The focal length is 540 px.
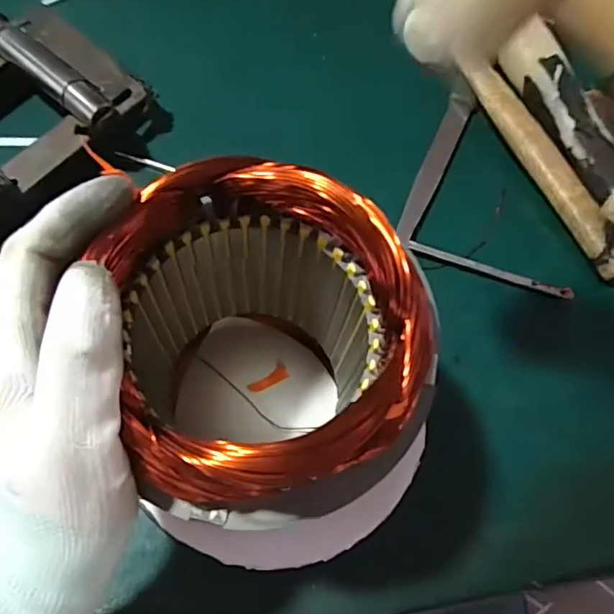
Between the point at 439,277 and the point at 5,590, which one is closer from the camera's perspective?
the point at 5,590

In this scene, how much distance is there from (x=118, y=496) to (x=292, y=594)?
0.601 ft

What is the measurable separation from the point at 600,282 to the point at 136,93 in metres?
0.378

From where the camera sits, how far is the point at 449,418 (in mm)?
373

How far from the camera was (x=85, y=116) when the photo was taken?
0.398m

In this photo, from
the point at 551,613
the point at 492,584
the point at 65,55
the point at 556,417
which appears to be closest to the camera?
the point at 492,584

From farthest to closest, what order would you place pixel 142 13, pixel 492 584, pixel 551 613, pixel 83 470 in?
pixel 551 613 > pixel 142 13 > pixel 492 584 > pixel 83 470

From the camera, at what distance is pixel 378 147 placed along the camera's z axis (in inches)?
19.57

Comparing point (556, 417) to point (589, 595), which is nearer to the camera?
point (556, 417)

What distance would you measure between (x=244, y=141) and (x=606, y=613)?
1.140 meters

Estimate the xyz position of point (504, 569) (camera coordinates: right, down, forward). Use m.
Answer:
(0.121, 0.163, 0.330)

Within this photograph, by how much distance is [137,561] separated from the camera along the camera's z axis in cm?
31.8

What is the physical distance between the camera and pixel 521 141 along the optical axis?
455 millimetres

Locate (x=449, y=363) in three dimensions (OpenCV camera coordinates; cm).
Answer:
(9.9, 4.2, 38.9)

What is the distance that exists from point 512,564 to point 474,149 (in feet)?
1.034

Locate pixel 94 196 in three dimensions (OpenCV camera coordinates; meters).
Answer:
(-0.080, -0.040, 0.202)

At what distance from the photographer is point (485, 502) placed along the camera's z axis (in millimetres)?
349

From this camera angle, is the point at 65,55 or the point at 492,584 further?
the point at 65,55

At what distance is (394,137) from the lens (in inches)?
19.54

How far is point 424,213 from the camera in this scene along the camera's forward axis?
1.439ft

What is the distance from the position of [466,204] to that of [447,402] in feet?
0.531

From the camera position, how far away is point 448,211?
0.444m
